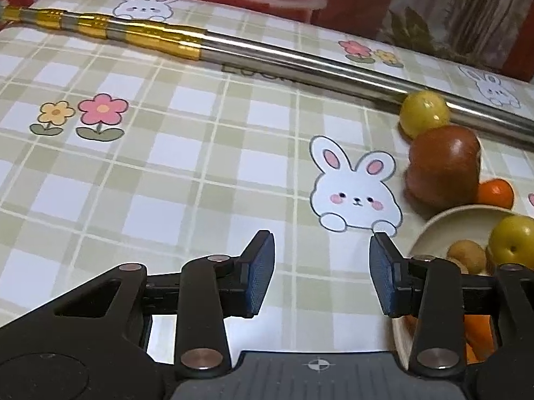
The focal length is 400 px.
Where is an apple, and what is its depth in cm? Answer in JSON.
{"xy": [519, 241], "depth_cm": 25.0}
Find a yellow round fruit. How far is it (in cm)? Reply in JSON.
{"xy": [424, 110], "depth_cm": 35.2}
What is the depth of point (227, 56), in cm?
36.3
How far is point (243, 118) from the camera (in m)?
0.33
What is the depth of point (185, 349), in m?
0.06
